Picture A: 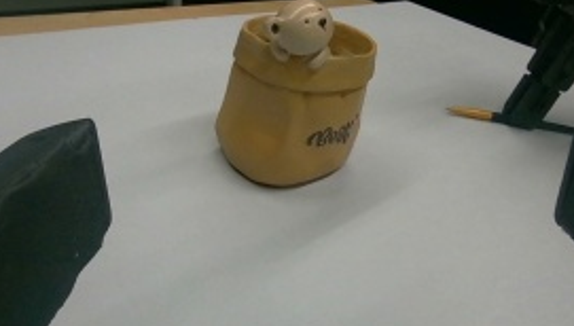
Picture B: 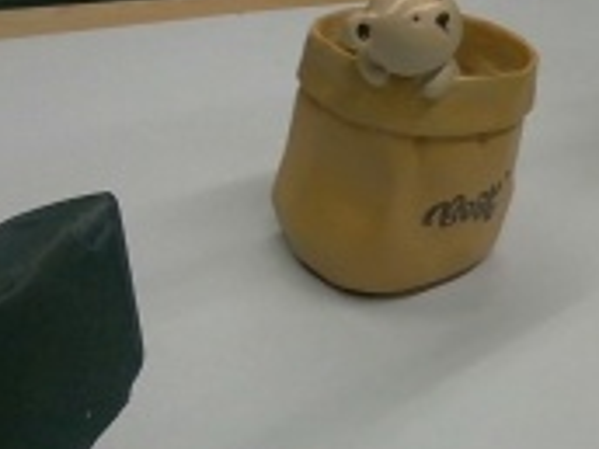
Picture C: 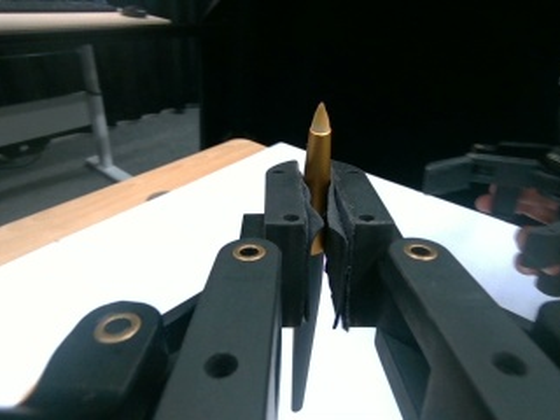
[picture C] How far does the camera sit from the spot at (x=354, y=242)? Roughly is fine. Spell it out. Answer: Eight centimetres
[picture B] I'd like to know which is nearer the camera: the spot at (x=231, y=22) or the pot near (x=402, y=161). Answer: The pot near (x=402, y=161)
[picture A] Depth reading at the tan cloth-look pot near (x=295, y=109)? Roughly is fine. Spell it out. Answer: Twenty-three centimetres
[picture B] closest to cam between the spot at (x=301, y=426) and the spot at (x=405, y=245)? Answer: The spot at (x=301, y=426)
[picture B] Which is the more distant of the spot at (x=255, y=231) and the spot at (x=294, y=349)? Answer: The spot at (x=255, y=231)
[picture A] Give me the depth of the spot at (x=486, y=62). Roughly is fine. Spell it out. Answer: Fifty-three centimetres
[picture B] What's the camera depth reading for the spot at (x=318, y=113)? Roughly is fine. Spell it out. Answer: Twenty-four centimetres
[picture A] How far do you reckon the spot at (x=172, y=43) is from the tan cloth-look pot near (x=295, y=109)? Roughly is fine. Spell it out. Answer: Twenty-three centimetres
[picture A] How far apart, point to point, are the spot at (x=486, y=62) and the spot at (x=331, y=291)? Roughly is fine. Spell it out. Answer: Forty-two centimetres
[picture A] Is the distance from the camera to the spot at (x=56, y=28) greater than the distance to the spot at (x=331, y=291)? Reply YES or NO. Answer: YES
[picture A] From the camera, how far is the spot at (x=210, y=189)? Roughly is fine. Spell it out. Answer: Twenty-five centimetres
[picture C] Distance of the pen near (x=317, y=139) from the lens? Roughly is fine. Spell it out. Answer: Eleven centimetres
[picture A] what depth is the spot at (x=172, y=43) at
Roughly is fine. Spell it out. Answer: Forty-two centimetres
